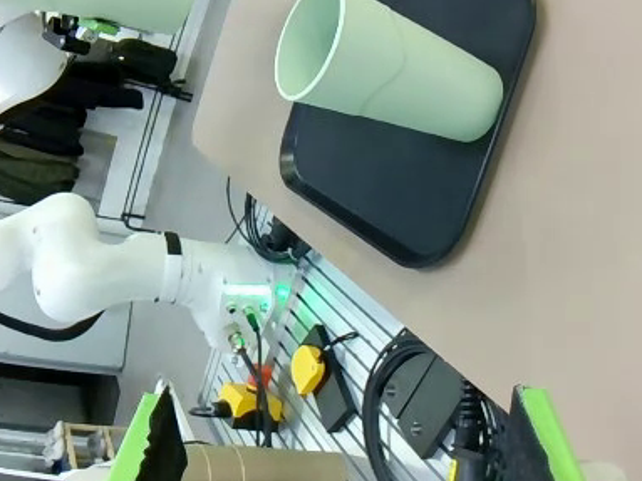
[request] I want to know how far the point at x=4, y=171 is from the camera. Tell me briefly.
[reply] The point at x=4, y=171 sits about 288.8cm away.
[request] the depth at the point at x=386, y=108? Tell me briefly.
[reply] Roughly 39.4cm from the viewpoint.
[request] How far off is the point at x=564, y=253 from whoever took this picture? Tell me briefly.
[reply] Somewhere near 38.2cm.
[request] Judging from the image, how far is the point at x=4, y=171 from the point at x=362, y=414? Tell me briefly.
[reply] roughly 285.3cm
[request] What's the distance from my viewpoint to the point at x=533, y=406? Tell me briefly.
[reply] Close to 12.1cm.
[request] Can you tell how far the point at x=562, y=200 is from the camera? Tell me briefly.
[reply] The point at x=562, y=200 sits about 38.8cm away.
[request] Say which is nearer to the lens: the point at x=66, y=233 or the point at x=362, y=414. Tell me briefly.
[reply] The point at x=362, y=414 is closest.
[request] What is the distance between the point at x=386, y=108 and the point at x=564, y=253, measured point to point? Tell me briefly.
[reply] My estimate is 15.2cm.
